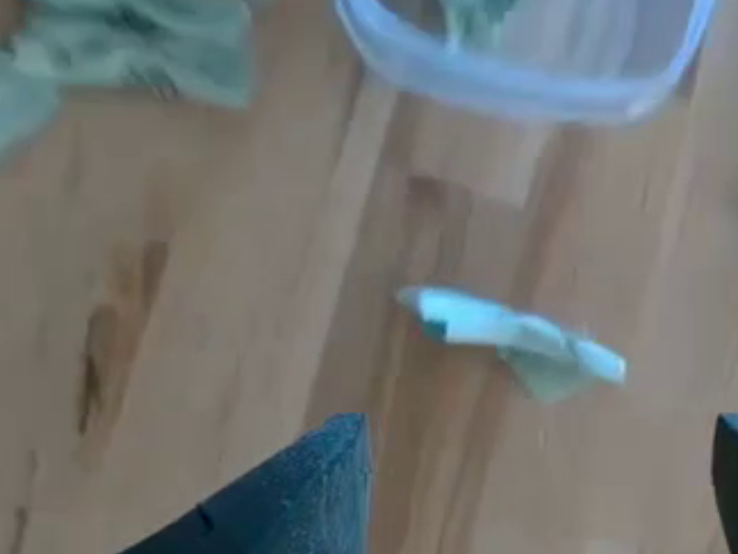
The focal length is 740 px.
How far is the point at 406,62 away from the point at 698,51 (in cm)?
9.4

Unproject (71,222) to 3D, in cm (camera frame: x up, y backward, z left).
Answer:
(1.3, -19.4, 7.2)

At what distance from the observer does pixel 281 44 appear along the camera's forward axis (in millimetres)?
205

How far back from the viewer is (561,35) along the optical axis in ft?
0.710

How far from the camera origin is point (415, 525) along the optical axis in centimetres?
19.9

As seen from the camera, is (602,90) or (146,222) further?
(602,90)

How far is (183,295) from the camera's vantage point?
7.72 inches

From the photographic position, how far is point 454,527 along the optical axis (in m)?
0.200

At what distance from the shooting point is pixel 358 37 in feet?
0.683

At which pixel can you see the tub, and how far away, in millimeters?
(525, 17), 215 millimeters

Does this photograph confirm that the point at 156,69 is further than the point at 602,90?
No

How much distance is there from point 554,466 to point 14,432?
0.458 ft

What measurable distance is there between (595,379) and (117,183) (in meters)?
0.140

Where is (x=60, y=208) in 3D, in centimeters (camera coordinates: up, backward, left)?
(1.6, -19.4, 7.4)

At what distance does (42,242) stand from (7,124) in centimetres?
2.9

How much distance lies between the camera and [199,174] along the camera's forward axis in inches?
7.84

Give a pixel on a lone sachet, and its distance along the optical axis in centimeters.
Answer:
(515, 340), 19.0 centimeters

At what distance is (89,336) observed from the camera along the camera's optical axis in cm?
19.2
